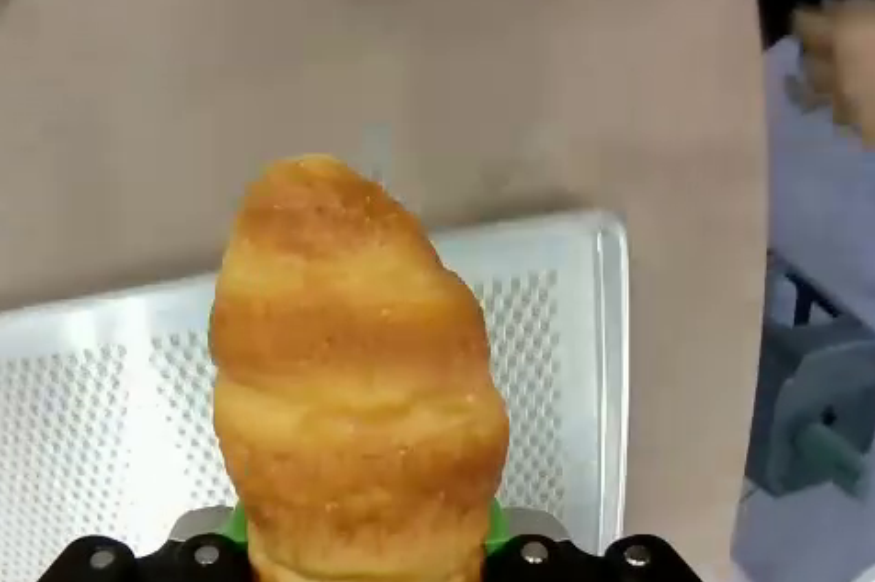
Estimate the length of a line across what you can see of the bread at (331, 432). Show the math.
Real size ≈ 4.3 cm
Edges: (226, 457), (496, 395)
Size in pixels = √((496 − 226)² + (457 − 395)²) = 277 px
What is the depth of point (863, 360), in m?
0.846
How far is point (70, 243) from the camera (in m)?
0.260
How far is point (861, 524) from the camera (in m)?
1.492
